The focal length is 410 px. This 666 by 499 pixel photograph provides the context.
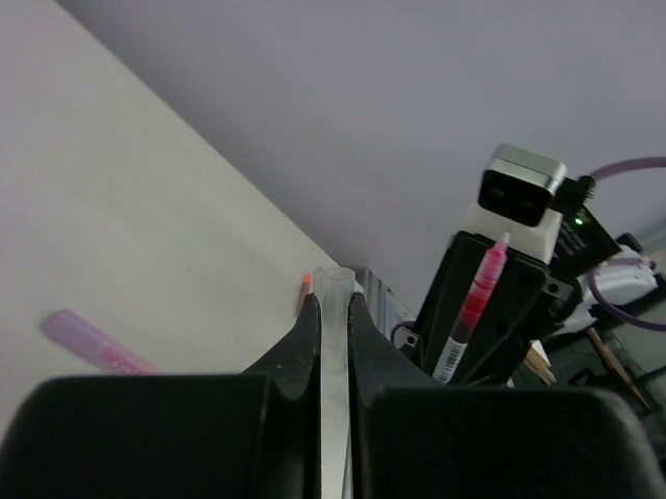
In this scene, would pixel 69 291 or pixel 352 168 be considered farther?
pixel 352 168

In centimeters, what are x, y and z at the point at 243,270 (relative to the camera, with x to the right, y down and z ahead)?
(-12.2, 3.0, 56.9)

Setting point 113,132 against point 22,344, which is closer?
point 22,344

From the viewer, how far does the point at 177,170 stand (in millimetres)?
594

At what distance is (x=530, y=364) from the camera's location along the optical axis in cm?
122.4

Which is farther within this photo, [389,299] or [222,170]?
[389,299]

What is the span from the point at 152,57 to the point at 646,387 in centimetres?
453.6

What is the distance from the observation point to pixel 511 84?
65.5 cm

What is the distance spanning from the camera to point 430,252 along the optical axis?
830 mm

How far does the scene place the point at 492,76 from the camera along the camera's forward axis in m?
0.652

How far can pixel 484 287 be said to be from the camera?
0.207 m

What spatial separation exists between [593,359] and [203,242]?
4142 millimetres

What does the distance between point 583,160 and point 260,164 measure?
577mm

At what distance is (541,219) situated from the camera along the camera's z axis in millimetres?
249

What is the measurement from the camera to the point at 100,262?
41.0 cm

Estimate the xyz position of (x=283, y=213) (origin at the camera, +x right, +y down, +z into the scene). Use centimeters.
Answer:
(-9.7, -7.1, 81.7)

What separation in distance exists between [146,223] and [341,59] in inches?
16.01
